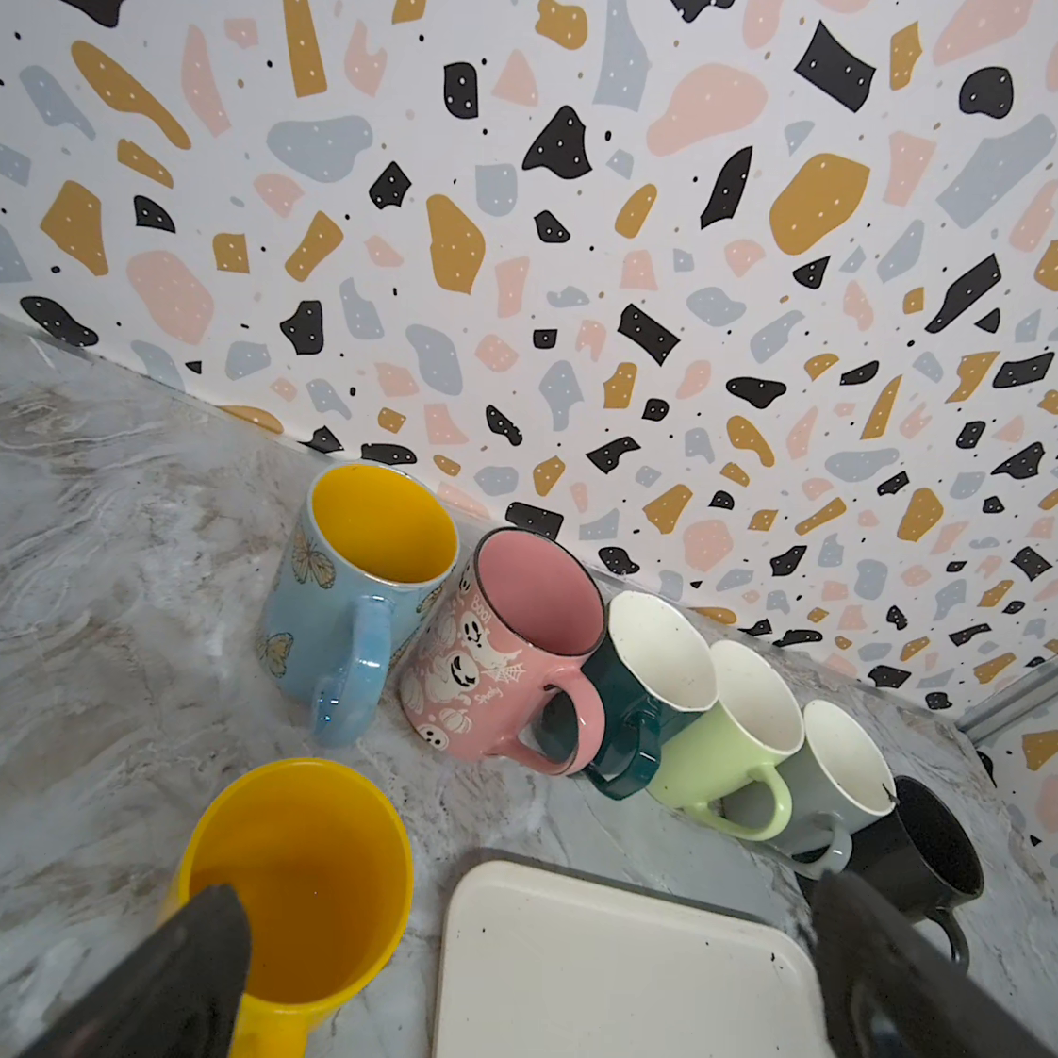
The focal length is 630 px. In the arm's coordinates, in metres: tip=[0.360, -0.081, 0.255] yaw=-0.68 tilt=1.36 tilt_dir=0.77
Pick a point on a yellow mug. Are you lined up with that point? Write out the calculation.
Yellow mug: pixel (302, 834)
Where the gripper would land if lowered vertically: below the picture
Gap right in the picture ≈ -0.007 m
Gap up in the picture ≈ 0.098 m
Picture right, in the arm's axes = (cos(yaw), sin(yaw)) = (cos(-0.68), sin(-0.68)) = (0.778, -0.629)
Picture up, in the arm's axes = (-sin(yaw), cos(yaw)) = (0.629, 0.778)
Move = gap right × picture right + gap up × picture up = -0.007 × (0.778, -0.629) + 0.098 × (0.629, 0.778) = (0.056, 0.081) m
New position = tip + move = (0.360, -0.081) + (0.056, 0.081) = (0.416, 0.000) m
Length of the move = √(0.056² + 0.081²) = 0.098 m
Lined up (within 0.02 m)? 0.098 ≥ 0.02, so no
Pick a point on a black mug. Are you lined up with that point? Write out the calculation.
Black mug: pixel (912, 850)
Where the gripper would land if lowered vertically: below the picture
Gap right in the picture ≈ 0.376 m
Gap up in the picture ≈ 0.164 m
Picture right, in the arm's axes = (cos(yaw), sin(yaw)) = (cos(-0.68), sin(-0.68)) = (0.778, -0.629)
Picture up, in the arm's axes = (-sin(yaw), cos(yaw)) = (0.629, 0.778)
Move = gap right × picture right + gap up × picture up = 0.376 × (0.778, -0.629) + 0.164 × (0.629, 0.778) = (0.396, -0.109) m
New position = tip + move = (0.360, -0.081) + (0.396, -0.109) = (0.756, -0.190) m
Length of the move = √(0.396² + (-0.109)²) = 0.411 m
Lined up (within 0.02 m)? 0.411 ≥ 0.02, so no
